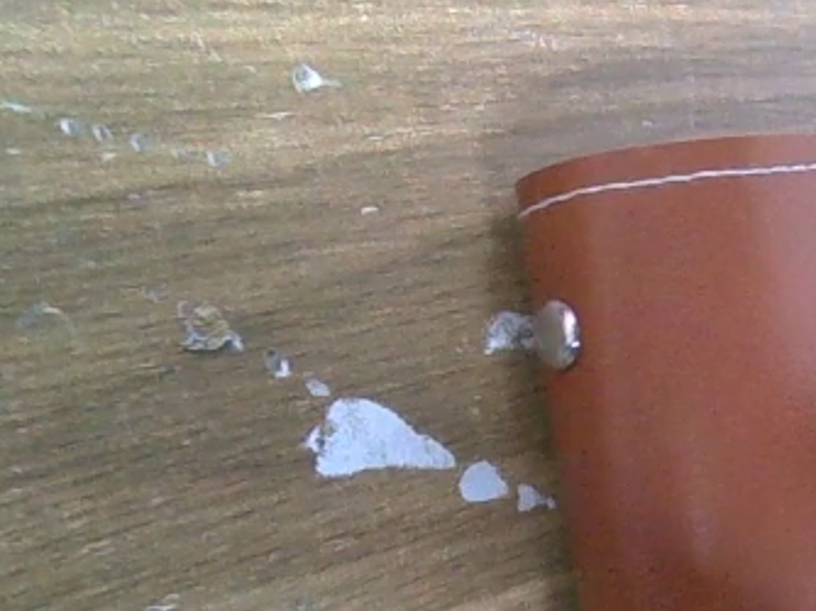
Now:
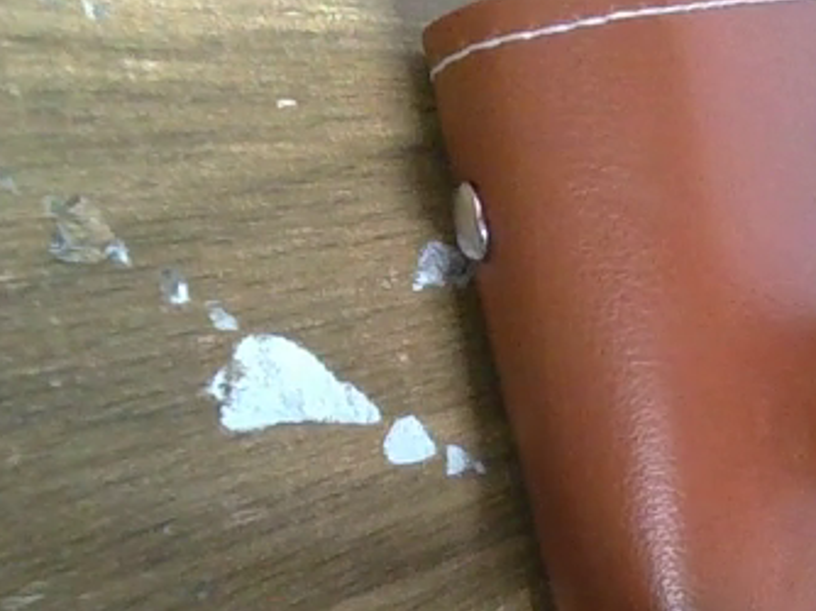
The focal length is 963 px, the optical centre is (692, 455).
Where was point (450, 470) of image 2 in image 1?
[522, 506]
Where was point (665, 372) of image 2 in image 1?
moved
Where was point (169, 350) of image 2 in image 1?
[274, 414]
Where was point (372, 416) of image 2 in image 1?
[448, 462]
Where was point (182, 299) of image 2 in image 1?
[284, 373]
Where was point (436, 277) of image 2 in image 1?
[505, 341]
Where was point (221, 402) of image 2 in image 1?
[316, 453]
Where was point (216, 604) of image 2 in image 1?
out of view
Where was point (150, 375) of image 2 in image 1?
[258, 433]
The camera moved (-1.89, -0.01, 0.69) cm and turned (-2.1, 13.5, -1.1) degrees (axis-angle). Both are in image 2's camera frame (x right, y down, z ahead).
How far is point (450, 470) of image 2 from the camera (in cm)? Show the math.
Same point in image 1: (522, 506)
Lens distortion: small
With the camera's turn undone = (522, 506) rotated by (2.1, -13.5, 1.1) degrees = (273, 467)
Parallax in x = 273 - 450 = -177 px
Pixels from centre = 273 - 692 = -419 px
Depth = (focal length · move right - pixels from centre · move ahead) / parallax = (963 · (-1.89) - (-419) · 0.69) / (-177) = (-1820.07 - (-289.11)) / (-177) = -1530.96 / (-177) = 8.6 cm
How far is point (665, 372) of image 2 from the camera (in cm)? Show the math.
Same point in image 1: it moved, so can't triangulate
Depth by eye ≈ 8.4 cm
